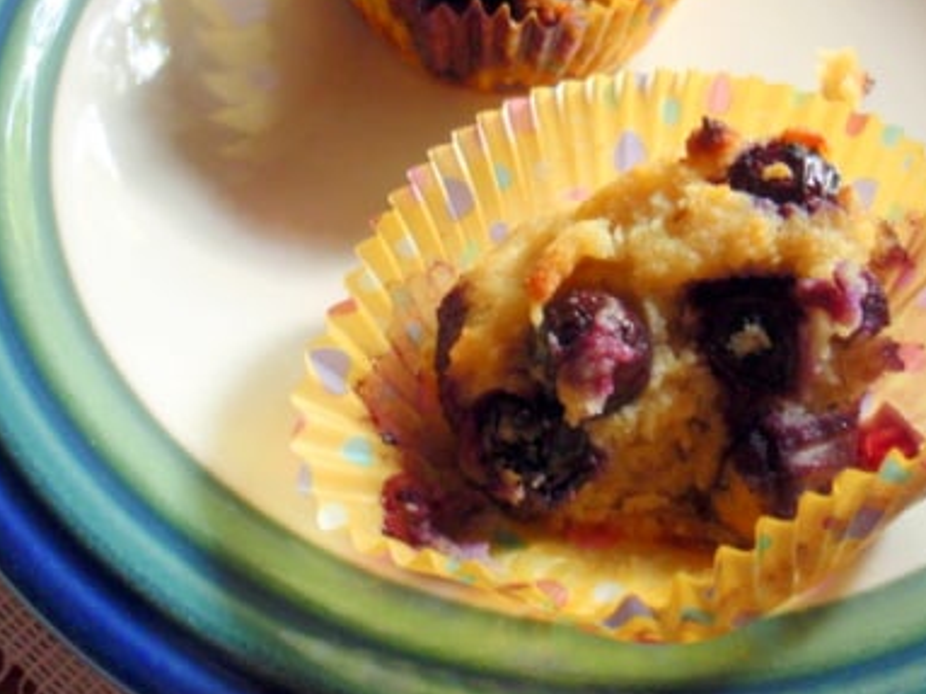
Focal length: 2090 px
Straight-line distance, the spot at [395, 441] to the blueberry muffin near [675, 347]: 3.9 cm.
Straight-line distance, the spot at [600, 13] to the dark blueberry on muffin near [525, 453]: 8.1 cm.
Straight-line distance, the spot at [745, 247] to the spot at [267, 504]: 7.1 cm.
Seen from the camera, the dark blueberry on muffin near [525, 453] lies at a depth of 26.4 cm.
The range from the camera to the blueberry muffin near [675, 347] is 26.9 cm.
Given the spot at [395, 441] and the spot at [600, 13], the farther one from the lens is the spot at [600, 13].
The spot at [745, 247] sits 26.5 cm from the camera.
